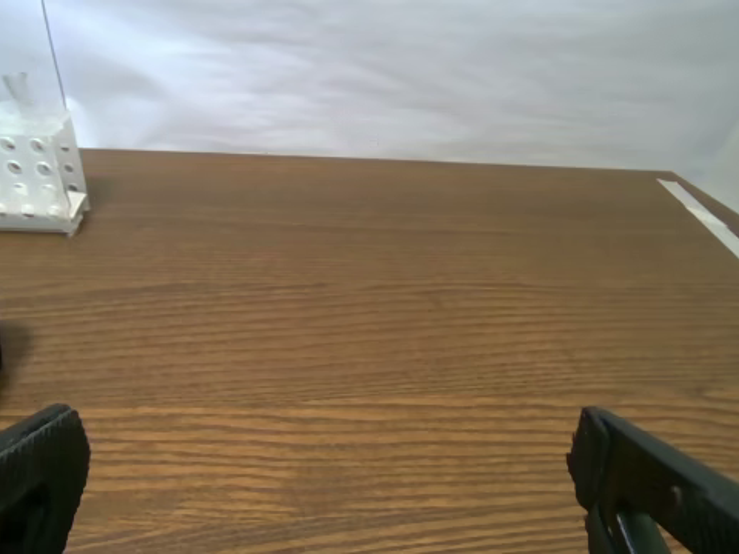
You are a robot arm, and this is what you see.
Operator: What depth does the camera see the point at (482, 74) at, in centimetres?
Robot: That's 59.1 cm.
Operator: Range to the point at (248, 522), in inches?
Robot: Depth: 9.3 in.
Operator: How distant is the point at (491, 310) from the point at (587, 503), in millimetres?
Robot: It comes to 321 mm.
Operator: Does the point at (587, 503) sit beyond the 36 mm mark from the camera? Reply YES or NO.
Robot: YES
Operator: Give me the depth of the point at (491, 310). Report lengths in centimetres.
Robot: Looks like 40.5 cm.
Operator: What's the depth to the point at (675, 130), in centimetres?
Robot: Somewhere near 68.2 cm.
